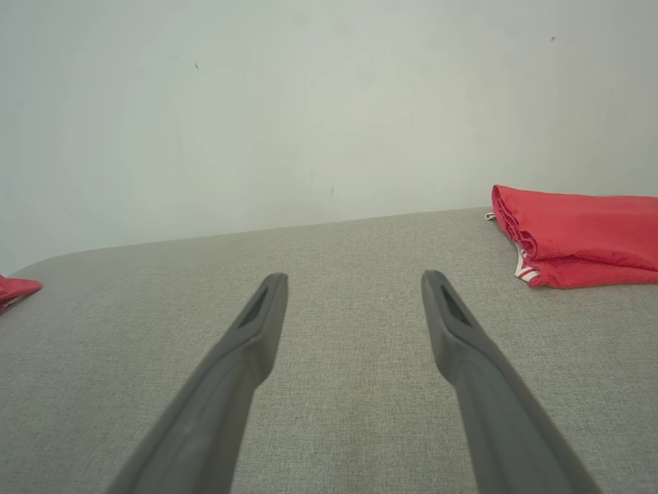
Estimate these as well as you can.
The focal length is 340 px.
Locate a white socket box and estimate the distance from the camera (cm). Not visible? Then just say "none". none
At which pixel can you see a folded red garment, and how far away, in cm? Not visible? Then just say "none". [613, 236], 28 centimeters
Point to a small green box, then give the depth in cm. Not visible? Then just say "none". none
